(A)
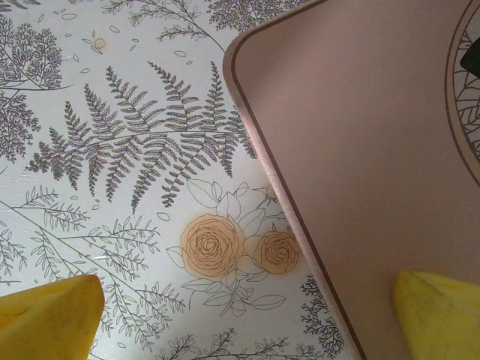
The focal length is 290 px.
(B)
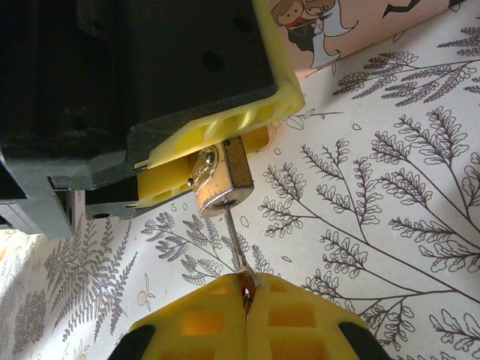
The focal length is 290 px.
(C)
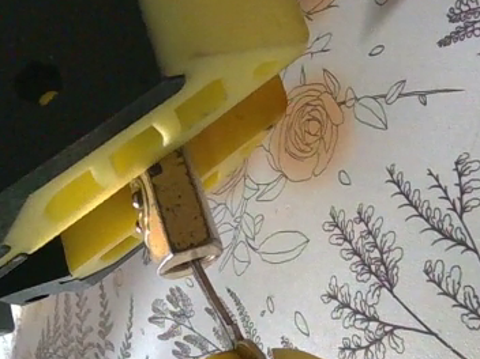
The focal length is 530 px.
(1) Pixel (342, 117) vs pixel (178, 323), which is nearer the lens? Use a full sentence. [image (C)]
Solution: Weighing pixel (342, 117) against pixel (178, 323) for camera distance, the nearer is pixel (342, 117).
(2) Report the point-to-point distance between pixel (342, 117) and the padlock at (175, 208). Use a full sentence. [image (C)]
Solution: The vector from pixel (342, 117) to the padlock at (175, 208) has a length of 5.6 centimeters.
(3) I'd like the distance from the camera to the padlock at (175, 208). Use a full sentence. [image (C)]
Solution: Relative to the camera, the padlock at (175, 208) sits at a depth of 8.8 centimeters.
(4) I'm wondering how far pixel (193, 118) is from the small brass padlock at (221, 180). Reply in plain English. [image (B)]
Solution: Straight-line distance, the small brass padlock at (221, 180) to pixel (193, 118): 2.5 centimeters.
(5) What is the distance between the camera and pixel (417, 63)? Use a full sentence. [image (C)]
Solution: The distance from the camera to pixel (417, 63) comes out to 11.1 centimeters.
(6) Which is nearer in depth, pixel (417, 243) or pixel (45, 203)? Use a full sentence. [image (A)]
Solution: Of pixel (417, 243) and pixel (45, 203), the shallower in depth is pixel (417, 243).
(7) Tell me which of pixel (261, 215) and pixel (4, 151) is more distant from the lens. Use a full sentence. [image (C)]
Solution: Between pixel (261, 215) and pixel (4, 151), the greater distance from the camera belongs to pixel (261, 215).
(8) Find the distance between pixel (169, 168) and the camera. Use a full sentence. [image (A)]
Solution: From the look of it, pixel (169, 168) is 19.1 centimeters from the camera.
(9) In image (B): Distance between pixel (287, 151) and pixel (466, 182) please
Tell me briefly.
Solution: The 3D distance between pixel (287, 151) and pixel (466, 182) comes to 7.0 centimeters.
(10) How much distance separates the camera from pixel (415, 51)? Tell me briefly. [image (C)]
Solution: From the lens, pixel (415, 51) is about 11.2 centimeters away.
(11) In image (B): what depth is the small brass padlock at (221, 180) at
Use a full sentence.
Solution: The small brass padlock at (221, 180) sits 8.4 centimeters from the camera.
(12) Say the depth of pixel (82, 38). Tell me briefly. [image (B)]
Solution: The depth of pixel (82, 38) is 6.1 centimeters.
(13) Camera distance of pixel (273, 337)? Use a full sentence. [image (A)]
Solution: Relative to the camera, pixel (273, 337) sits at a depth of 17.6 centimeters.
